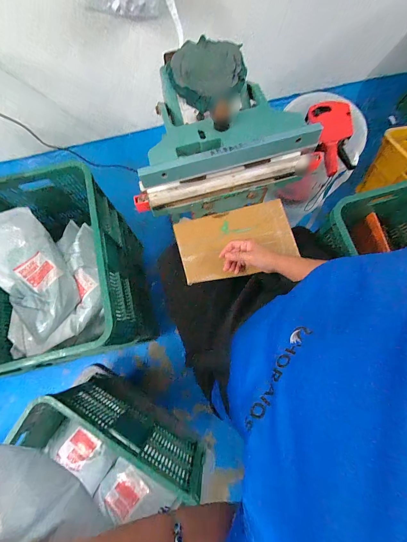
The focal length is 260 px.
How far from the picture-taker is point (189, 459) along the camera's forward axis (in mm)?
761

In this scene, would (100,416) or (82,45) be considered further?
(82,45)

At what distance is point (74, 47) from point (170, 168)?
862mm

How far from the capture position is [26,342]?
73.1 centimetres

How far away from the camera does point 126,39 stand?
2.981 ft

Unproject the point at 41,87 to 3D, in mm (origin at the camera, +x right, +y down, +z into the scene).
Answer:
(-646, -735, 1025)

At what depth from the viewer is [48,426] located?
83.5 cm

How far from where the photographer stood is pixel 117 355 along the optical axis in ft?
3.609

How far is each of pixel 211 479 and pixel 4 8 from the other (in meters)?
1.737

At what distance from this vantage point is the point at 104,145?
4.299 feet

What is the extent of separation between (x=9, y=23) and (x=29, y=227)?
2.151ft

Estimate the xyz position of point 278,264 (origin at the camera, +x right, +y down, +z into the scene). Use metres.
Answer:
(0.158, -0.013, 0.542)

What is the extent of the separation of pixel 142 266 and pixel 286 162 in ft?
2.863

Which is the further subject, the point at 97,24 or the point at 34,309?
the point at 97,24

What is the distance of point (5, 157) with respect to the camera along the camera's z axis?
4.278 feet

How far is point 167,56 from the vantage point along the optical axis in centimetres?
57.3

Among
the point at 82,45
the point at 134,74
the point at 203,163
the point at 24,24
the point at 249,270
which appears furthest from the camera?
the point at 134,74

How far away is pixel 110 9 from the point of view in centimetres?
80.3

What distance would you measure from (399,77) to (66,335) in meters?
2.005

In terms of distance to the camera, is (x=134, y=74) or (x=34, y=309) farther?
(x=134, y=74)

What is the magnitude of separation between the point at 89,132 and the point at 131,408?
125.3 centimetres

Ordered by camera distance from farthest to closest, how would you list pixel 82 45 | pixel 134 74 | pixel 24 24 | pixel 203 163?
1. pixel 134 74
2. pixel 82 45
3. pixel 24 24
4. pixel 203 163

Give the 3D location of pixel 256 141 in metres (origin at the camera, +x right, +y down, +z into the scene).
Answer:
(0.098, -0.243, 0.478)
